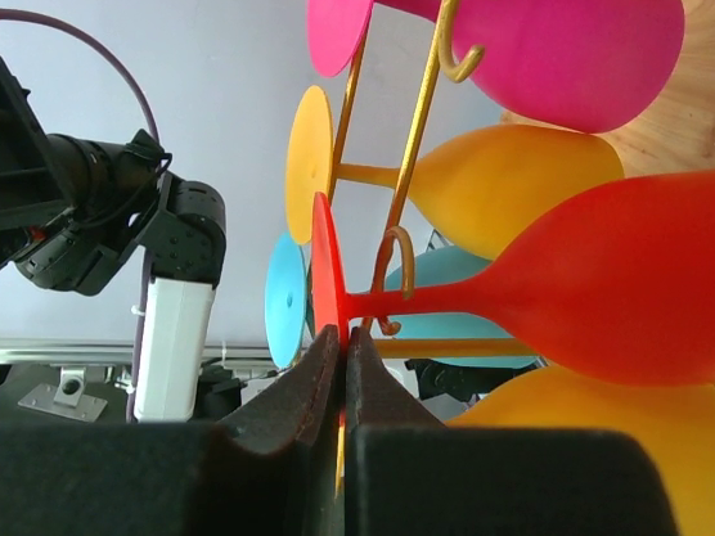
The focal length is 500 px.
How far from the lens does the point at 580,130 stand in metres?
0.277

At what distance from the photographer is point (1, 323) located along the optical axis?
0.780 meters

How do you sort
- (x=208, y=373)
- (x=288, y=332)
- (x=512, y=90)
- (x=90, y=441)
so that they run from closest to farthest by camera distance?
(x=90, y=441), (x=512, y=90), (x=288, y=332), (x=208, y=373)

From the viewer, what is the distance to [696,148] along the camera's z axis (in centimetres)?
41.3

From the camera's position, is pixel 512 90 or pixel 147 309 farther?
pixel 147 309

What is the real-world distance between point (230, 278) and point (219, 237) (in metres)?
0.425

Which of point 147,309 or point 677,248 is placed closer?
point 677,248

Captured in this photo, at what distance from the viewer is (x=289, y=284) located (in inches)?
10.79

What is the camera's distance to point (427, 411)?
0.082 metres

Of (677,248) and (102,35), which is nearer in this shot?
(677,248)

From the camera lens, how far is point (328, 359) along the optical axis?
0.113m

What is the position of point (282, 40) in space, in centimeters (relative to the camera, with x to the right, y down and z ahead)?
(-9.7, -29.3, 64.7)

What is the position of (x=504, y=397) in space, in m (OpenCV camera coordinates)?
(0.063, 0.056, 0.213)

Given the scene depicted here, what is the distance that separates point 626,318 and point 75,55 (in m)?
0.679

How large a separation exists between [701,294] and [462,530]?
0.474 ft

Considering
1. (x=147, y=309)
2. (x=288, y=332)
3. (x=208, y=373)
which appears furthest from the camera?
(x=208, y=373)

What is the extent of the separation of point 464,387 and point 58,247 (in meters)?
0.420

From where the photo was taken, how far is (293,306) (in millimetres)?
270

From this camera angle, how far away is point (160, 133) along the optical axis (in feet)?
2.218

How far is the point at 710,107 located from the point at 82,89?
26.67 inches

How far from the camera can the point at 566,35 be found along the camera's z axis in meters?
0.230

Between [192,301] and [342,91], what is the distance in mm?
396

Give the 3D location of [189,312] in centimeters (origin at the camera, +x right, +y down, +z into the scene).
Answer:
(-14.8, 4.0, 44.5)
